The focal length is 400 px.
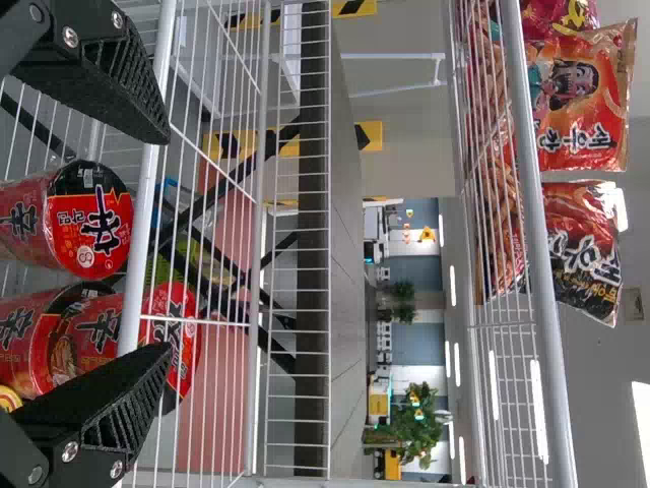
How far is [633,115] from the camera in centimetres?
145.2

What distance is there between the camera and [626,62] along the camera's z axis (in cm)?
52.1

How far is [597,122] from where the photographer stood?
50.9 cm

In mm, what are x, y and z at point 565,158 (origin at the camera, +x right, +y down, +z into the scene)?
(302, -107, 509)

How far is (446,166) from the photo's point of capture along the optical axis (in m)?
1.90

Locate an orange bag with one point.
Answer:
(579, 97)

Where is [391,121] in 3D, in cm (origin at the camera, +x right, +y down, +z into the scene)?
(26.3, -51.2, 170.1)

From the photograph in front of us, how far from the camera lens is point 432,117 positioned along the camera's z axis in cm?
164.5

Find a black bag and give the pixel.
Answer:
(584,249)

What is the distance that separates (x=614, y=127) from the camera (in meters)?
0.50

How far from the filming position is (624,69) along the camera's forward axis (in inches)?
20.43

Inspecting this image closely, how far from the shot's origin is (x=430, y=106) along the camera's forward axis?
1621mm
